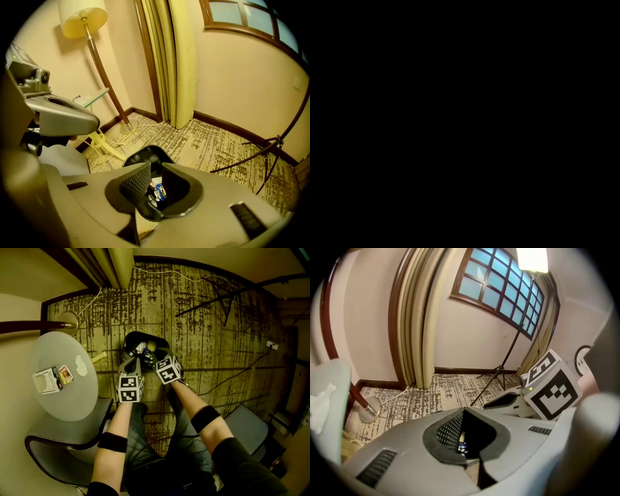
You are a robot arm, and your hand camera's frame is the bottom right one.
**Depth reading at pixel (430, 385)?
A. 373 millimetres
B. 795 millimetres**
B.

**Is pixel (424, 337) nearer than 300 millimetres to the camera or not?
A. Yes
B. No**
B.

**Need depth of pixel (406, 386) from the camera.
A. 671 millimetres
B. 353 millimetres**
A.

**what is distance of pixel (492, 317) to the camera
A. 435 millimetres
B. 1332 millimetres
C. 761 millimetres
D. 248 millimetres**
C.

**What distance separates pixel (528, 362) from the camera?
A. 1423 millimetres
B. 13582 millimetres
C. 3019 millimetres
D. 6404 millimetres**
A.

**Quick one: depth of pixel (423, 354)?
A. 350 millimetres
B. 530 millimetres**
B.

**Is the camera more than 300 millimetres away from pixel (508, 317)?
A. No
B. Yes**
B.

